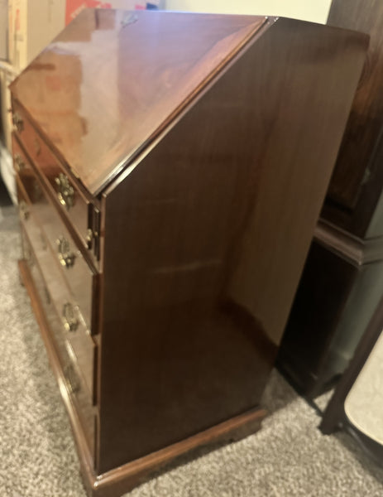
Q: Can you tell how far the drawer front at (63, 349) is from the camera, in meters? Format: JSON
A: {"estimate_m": 1.66}
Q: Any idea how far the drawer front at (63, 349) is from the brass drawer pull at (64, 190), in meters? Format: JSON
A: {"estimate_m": 0.60}
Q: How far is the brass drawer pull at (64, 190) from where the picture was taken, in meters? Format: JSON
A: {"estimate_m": 1.24}
